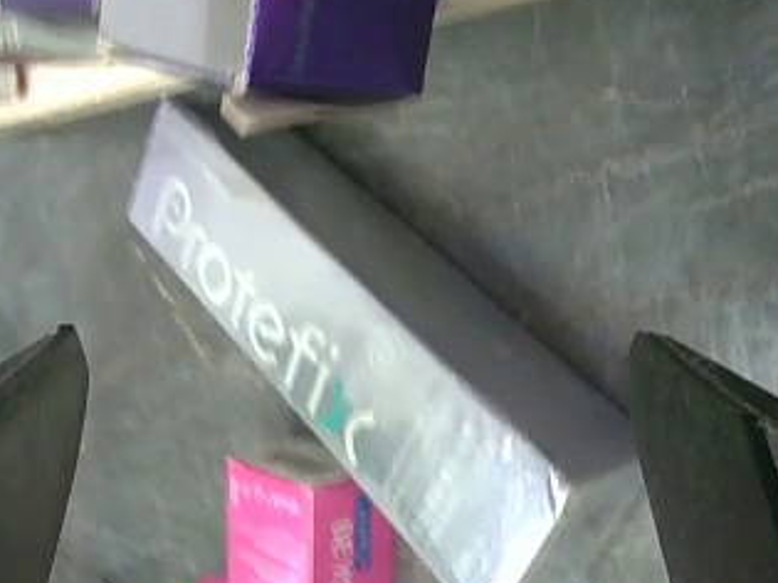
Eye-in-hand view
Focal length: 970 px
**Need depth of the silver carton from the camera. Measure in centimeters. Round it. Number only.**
23

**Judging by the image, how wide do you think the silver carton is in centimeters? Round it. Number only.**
6

